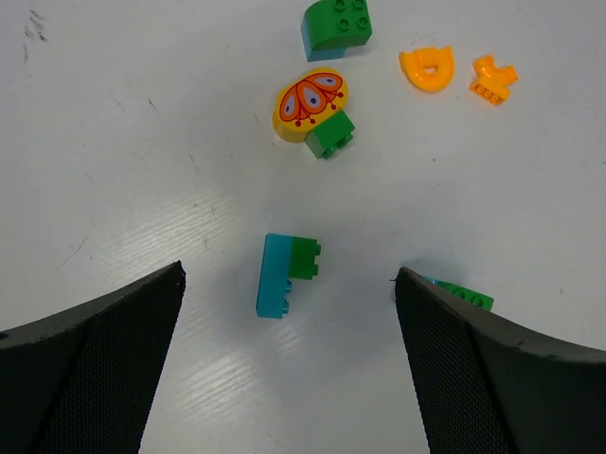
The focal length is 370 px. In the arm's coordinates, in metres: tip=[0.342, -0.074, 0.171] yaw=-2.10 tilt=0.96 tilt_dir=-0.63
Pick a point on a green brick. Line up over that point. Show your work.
Green brick: at (301, 269)
Going straight down, the gripper lands at: (270, 265)
Error right in the image ≈ 0.024 m
Error up in the image ≈ -0.003 m
Image right, in the arm's axes = (cos(yaw), sin(yaw)) = (cos(-2.10), sin(-2.10)) = (-0.505, -0.863)
Image up, in the arm's axes = (-sin(yaw), cos(yaw)) = (0.863, -0.505)
Move = error right · image right + error up · image up = 0.024 · (-0.505, -0.863) + (-0.003) · (0.863, -0.505) = (-0.015, -0.019) m
Goal = tip + move = (0.342, -0.074) + (-0.015, -0.019) = (0.327, -0.093) m
Length of the move = √((-0.015)² + (-0.019)²) = 0.024 m
Already lined up (within 0.02 m)? 0.024 ≥ 0.02, so no
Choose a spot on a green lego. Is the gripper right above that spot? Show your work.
Green lego: at (337, 23)
Going straight down, the gripper lands at: (270, 265)
Error right in the image ≈ 0.049 m
Error up in the image ≈ 0.190 m
Image right, in the arm's axes = (cos(yaw), sin(yaw)) = (cos(-2.10), sin(-2.10)) = (-0.505, -0.863)
Image up, in the arm's axes = (-sin(yaw), cos(yaw)) = (0.863, -0.505)
Move = error right · image right + error up · image up = 0.049 · (-0.505, -0.863) + 0.190 · (0.863, -0.505) = (0.139, -0.138) m
Goal = tip + move = (0.342, -0.074) + (0.139, -0.138) = (0.481, -0.212) m
Length of the move = √(0.139² + (-0.138)²) = 0.196 m
Lined up (within 0.02 m)? 0.196 ≥ 0.02, so no
